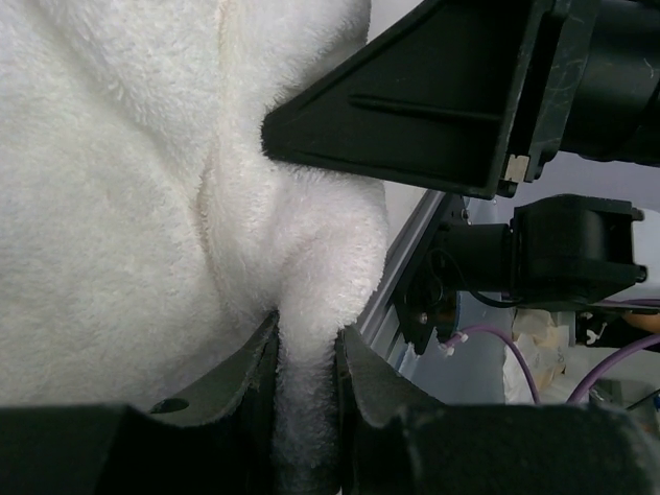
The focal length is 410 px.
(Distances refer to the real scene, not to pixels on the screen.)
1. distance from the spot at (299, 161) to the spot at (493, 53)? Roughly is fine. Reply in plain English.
Approximately 7 cm.
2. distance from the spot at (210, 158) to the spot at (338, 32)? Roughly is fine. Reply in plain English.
Approximately 6 cm.
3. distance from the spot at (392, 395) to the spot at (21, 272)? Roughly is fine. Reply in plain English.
Approximately 9 cm.
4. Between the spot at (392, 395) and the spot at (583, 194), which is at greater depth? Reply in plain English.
The spot at (583, 194) sits farther back.
